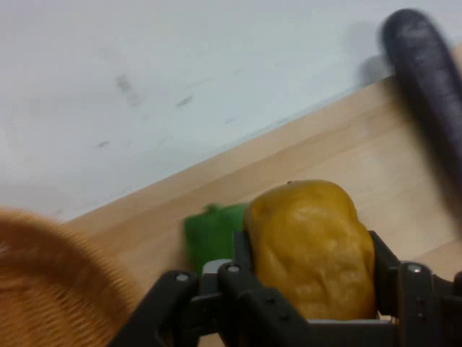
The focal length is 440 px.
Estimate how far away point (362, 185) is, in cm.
34.8
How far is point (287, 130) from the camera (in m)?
0.368
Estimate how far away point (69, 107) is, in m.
0.406
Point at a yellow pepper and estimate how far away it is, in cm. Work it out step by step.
Pixel: (313, 249)
Endpoints: (253, 251), (373, 248)
Span in pixels = sqrt((373 - 253)^2 + (251 - 248)^2) = 120 px
Real span: about 4.3 cm
Distance = focal length * real span / span in pixels = 440 * 4.3 / 120 = 15.8 cm
